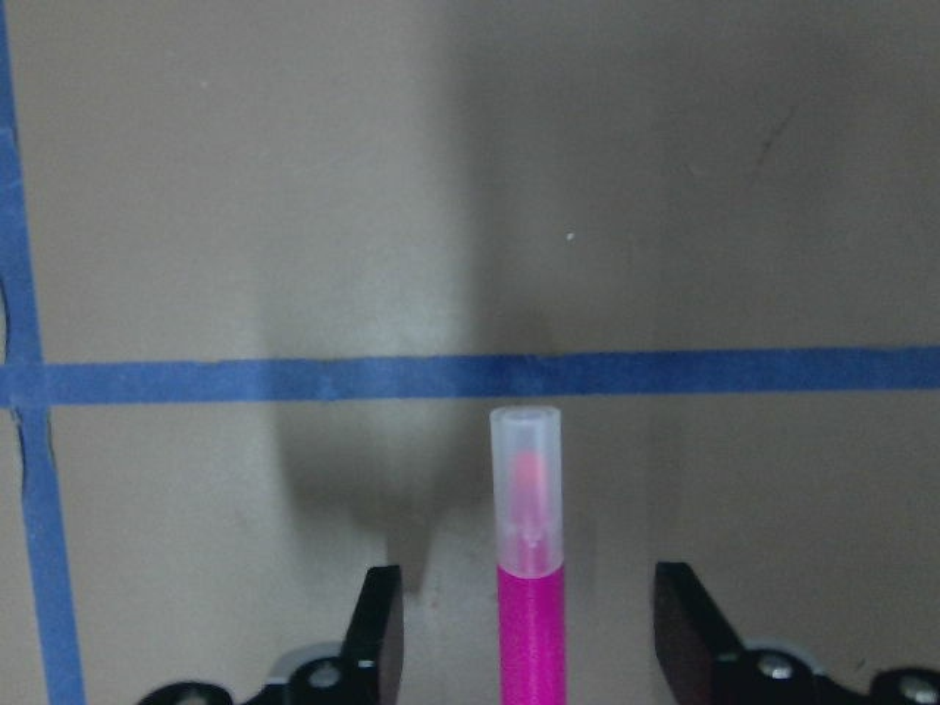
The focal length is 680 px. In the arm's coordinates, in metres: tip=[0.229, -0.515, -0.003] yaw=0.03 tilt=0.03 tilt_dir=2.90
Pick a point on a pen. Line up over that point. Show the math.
Pen: pixel (526, 432)
Where the gripper would land: (526, 599)
Error right in the image ≈ 0.000 m
Error up in the image ≈ 0.041 m
Image right, in the arm's axes = (cos(yaw), sin(yaw)) = (cos(0.03), sin(0.03)) = (1.000, 0.030)
Image up, in the arm's axes = (-sin(yaw), cos(yaw)) = (-0.030, 1.000)
Move = error right * image right + error up * image up = 0.000 * (1.000, 0.030) + 0.041 * (-0.030, 1.000) = (-0.001, 0.041) m
Target = tip + move = (0.229, -0.515) + (-0.001, 0.041) = (0.228, -0.474) m
Distance to move = sqrt((-0.001)^2 + 0.041^2) = 0.041 m
Lined up to begin with (within 0.02 m)? 0.041 >= 0.02, so no
